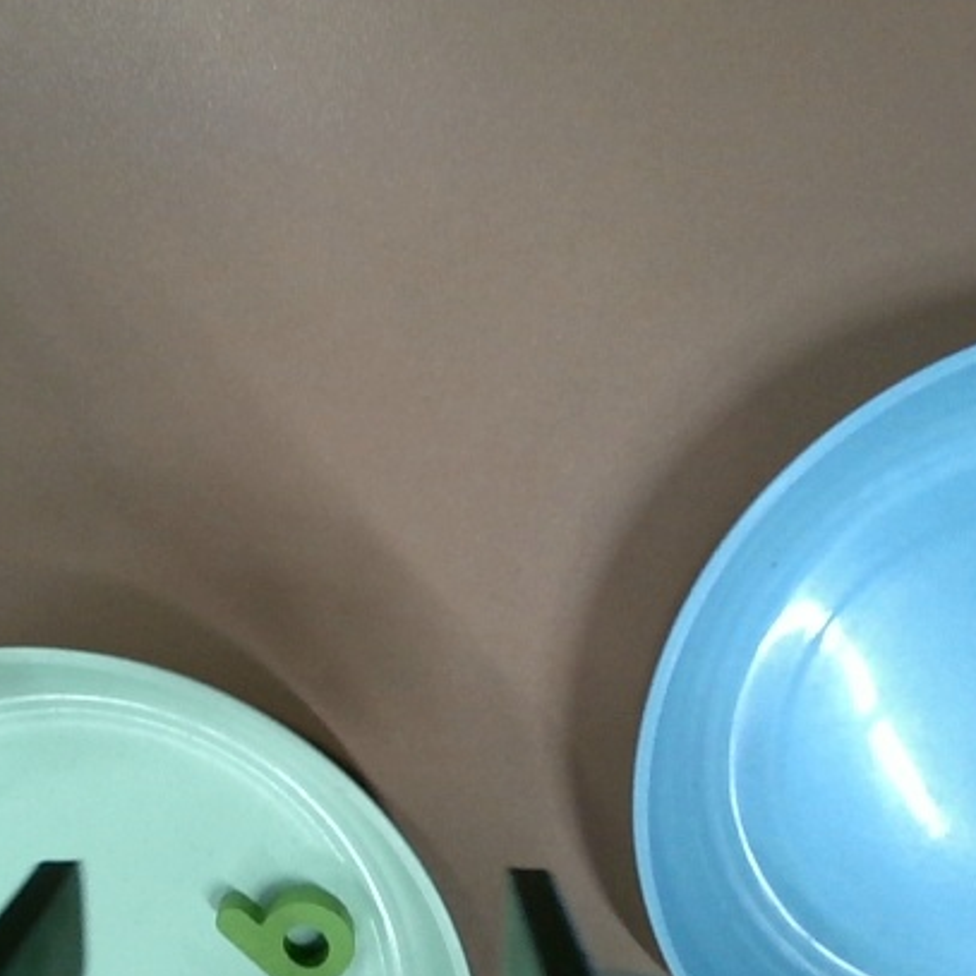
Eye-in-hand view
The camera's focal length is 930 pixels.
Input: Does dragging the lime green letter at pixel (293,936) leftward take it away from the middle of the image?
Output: yes
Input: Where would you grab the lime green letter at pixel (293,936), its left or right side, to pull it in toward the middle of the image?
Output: right
